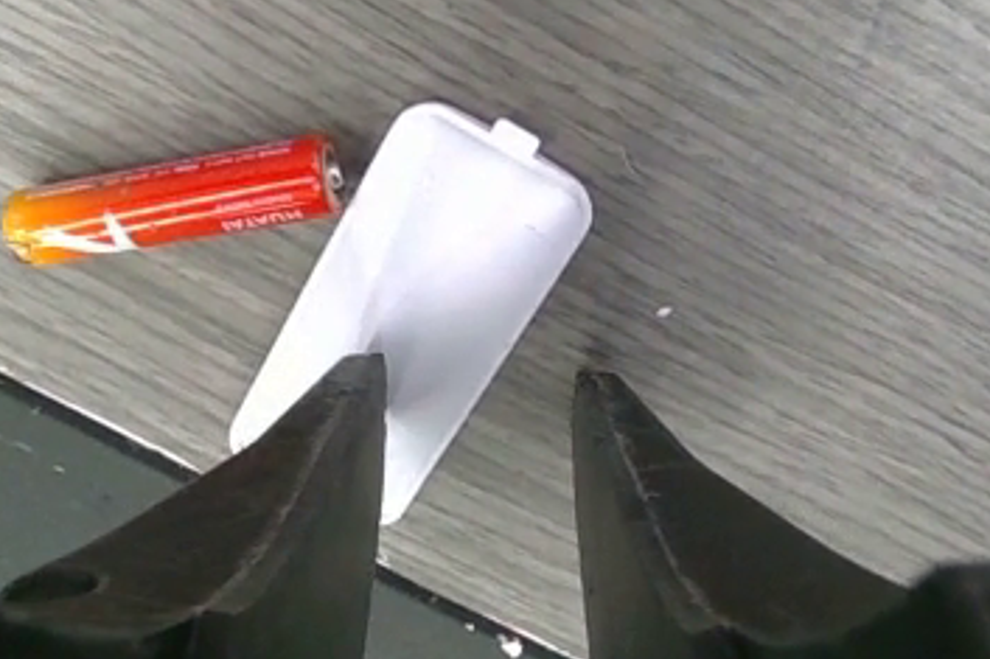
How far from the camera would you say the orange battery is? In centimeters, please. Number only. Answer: 13.3
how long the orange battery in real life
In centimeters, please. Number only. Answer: 4.4
